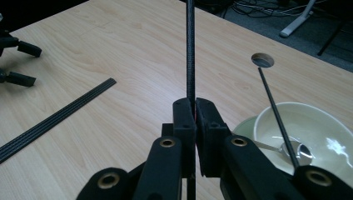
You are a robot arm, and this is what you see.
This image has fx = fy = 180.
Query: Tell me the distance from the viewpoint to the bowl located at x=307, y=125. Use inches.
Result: 10.0 inches
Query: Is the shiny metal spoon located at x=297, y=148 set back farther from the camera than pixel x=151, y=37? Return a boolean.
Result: false
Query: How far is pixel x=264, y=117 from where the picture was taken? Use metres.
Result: 0.240 metres
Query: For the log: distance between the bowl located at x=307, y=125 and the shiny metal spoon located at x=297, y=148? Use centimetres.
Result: 3.6 centimetres
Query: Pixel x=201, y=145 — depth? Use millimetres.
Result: 81 millimetres
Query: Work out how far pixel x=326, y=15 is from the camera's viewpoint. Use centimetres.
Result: 164.8 centimetres
